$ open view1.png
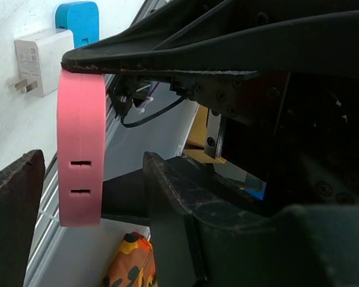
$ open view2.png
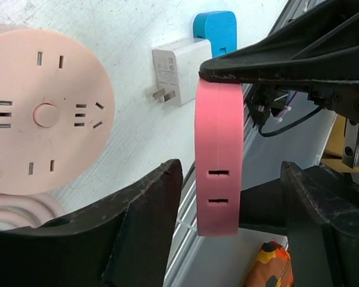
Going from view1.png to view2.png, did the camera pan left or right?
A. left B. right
A. left

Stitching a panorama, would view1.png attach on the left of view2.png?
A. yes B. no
B. no

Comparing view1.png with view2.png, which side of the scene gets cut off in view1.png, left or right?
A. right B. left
B. left

